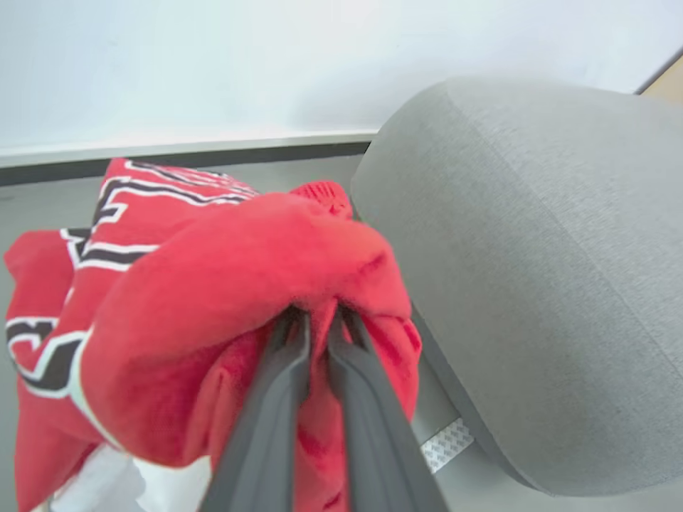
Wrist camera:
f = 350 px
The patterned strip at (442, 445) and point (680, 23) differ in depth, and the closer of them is the patterned strip at (442, 445).
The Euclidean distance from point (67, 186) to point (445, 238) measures 613 mm.
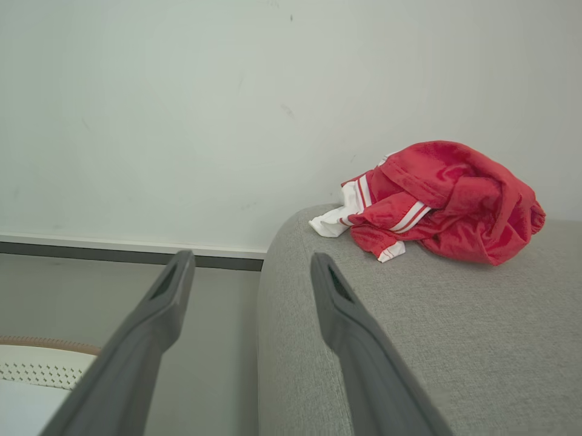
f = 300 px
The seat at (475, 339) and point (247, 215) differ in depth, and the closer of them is the seat at (475, 339).
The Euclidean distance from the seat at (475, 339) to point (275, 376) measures 190 mm.
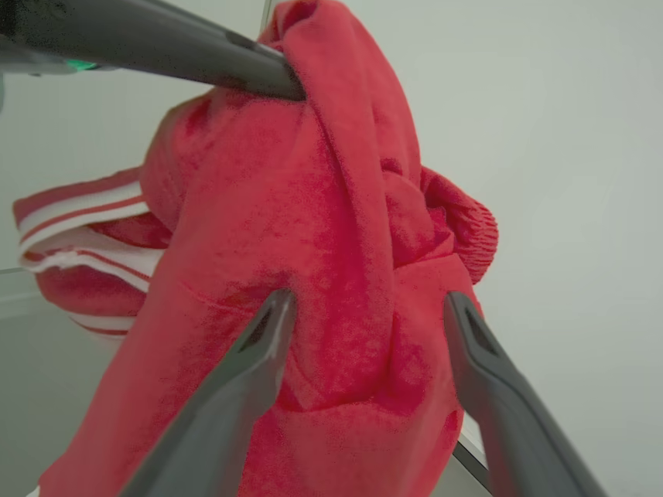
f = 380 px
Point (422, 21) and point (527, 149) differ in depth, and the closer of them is point (527, 149).
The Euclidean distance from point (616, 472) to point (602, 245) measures 320 mm.
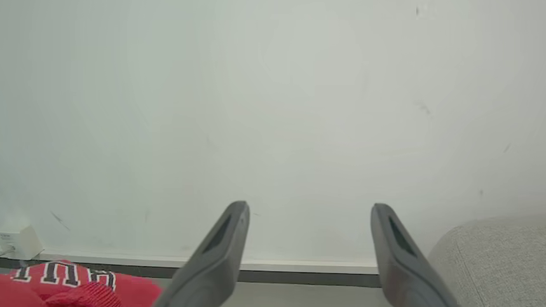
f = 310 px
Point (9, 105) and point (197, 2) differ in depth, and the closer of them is point (197, 2).
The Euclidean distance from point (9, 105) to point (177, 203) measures 447 mm.
